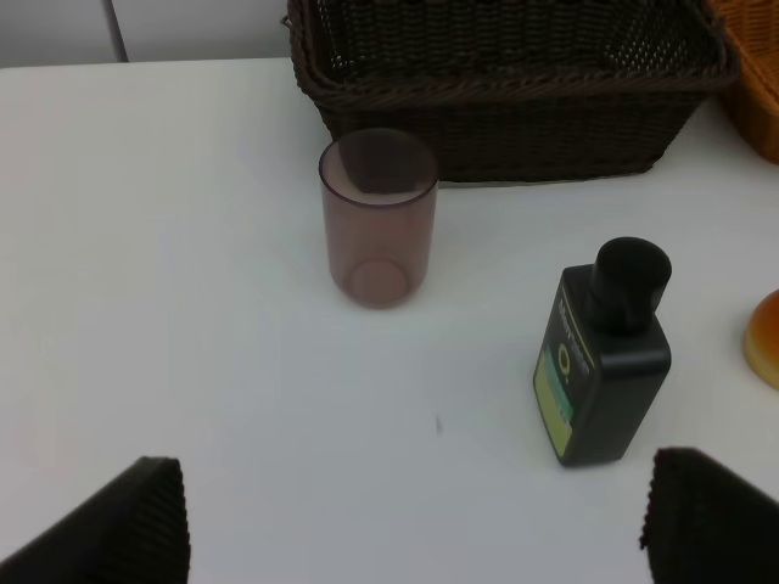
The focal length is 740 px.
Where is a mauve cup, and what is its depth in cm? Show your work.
Pixel: (380, 173)
Endpoints: (378, 129), (378, 307)
Size in pixels = 307 − 129 = 178 px
True size ≈ 10.9 cm
Distance from the camera = focal length × true size / size in pixels = 740 × 10.9 / 178 = 45.3 cm
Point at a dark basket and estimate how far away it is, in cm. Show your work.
Pixel: (520, 90)
Endpoints: (303, 90), (718, 90)
Size in pixels = 718 − 303 = 415 px
True size ≈ 26.7 cm
Distance from the camera = focal length × true size / size in pixels = 740 × 26.7 / 415 = 47.6 cm
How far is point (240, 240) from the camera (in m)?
0.51
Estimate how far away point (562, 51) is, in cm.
62.7
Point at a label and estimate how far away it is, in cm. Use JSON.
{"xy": [566, 365], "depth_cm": 37.3}
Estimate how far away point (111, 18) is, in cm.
62.4
